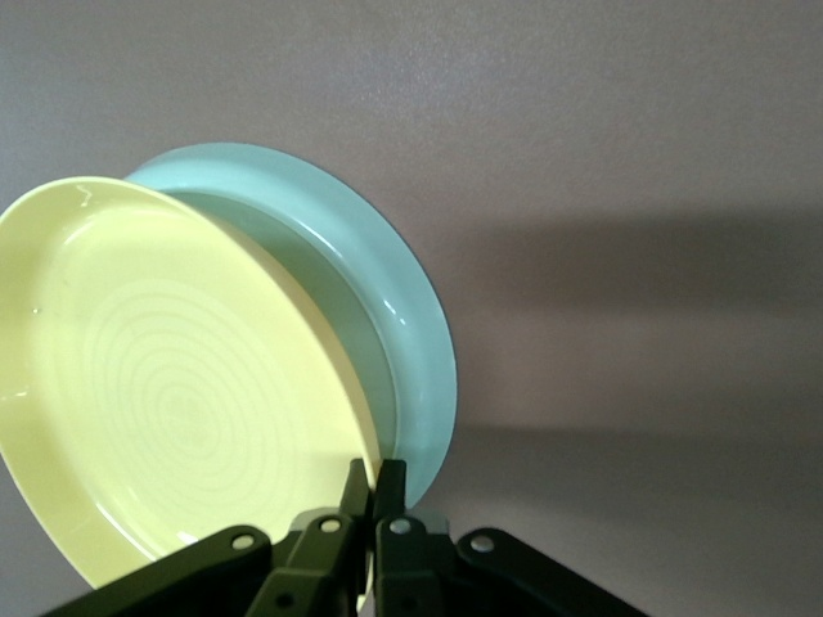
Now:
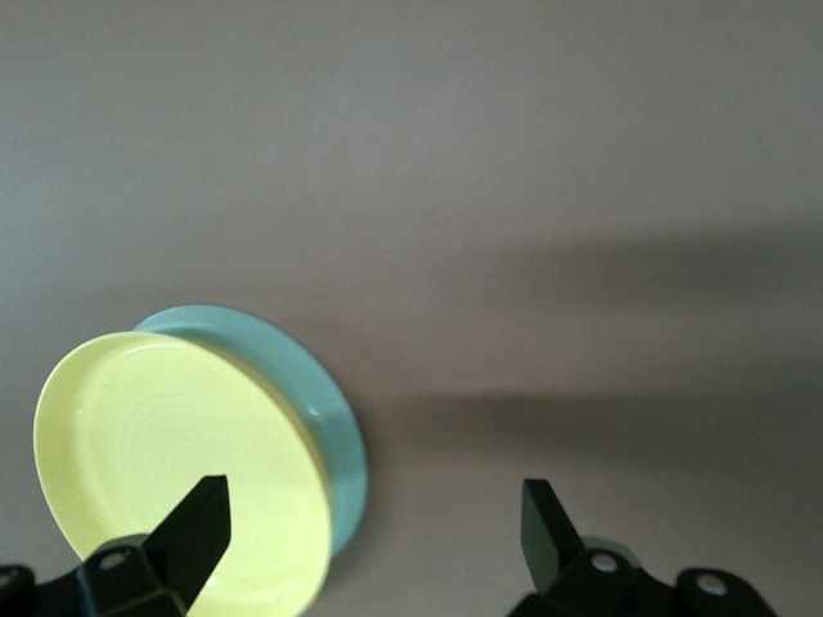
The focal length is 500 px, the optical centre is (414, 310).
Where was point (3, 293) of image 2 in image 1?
out of view
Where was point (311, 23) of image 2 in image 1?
out of view
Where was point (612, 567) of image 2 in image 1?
on the gripper
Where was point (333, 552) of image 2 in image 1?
hidden
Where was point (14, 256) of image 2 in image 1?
out of view
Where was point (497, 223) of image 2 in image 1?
out of view
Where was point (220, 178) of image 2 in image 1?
out of view
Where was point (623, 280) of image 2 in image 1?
out of view
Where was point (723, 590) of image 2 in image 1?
on the gripper
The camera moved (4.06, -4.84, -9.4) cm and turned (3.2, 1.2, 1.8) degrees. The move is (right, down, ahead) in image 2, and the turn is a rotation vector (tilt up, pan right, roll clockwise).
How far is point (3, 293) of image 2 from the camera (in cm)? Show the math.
Match in image 1: out of view, so can't triangulate
Estimated depth ≈ 31.6 cm
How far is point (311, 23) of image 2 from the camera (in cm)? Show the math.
Match in image 1: out of view, so can't triangulate
Estimated depth ≈ 22.8 cm
